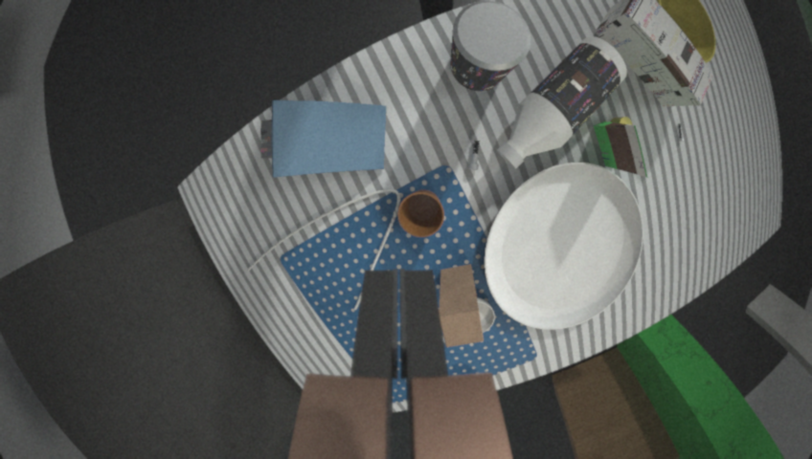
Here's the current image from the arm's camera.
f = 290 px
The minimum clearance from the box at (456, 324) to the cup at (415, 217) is 66 mm.
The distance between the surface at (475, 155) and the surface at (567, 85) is 136 mm.
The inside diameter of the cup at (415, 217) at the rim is 49 mm.
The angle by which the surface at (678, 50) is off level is 0°.
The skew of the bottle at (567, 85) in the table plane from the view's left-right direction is 48°.
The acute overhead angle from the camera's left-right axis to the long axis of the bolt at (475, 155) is 84°.
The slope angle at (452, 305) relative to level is 90°.
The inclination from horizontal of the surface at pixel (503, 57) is 0°.
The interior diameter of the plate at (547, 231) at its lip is 240 mm.
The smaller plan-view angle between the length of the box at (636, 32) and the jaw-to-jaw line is 34°.
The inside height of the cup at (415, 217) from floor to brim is 44 mm.
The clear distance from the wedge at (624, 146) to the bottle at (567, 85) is 24 mm.
